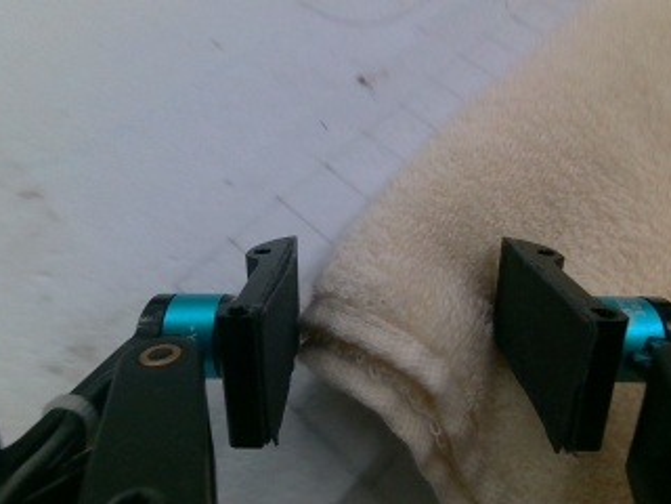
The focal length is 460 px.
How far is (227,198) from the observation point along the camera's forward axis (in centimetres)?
13.8

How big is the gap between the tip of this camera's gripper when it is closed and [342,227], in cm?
2.1

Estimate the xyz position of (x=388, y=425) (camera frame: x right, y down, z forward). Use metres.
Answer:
(0.011, 0.037, 0.097)

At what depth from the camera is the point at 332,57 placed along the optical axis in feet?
0.564

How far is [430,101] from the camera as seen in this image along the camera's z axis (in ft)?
0.535

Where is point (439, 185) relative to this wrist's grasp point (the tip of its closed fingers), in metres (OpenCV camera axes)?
(0.018, -0.028, 0.027)

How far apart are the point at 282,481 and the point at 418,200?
82mm

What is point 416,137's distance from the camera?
15.2cm

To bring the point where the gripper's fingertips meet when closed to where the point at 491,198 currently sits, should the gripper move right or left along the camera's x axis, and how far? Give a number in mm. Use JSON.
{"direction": "right", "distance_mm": 35}

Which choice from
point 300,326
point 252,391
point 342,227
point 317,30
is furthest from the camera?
point 317,30

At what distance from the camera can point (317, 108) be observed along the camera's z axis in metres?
0.159

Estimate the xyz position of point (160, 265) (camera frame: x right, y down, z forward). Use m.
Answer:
(-0.048, 0.004, 0.126)

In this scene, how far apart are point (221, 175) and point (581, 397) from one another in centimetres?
11.4

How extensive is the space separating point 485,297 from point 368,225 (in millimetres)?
36

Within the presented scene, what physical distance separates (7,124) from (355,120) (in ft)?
0.366

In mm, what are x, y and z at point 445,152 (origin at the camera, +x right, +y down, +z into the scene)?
(37, -33, 149)

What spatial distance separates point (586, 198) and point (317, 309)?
10.1 centimetres

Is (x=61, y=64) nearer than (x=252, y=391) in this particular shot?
No

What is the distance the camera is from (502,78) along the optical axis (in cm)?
17.2

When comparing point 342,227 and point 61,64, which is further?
point 61,64

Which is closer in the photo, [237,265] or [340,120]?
[237,265]

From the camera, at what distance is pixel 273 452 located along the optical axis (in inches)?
4.13

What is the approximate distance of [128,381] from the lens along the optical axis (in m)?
0.063

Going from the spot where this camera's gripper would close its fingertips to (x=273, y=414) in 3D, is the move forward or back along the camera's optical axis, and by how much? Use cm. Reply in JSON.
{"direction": "back", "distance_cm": 3.4}

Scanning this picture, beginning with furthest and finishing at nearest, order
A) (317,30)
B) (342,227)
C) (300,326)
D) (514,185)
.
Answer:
1. (317,30)
2. (514,185)
3. (342,227)
4. (300,326)

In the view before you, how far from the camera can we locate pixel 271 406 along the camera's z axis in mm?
77

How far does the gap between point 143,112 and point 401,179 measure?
89 millimetres
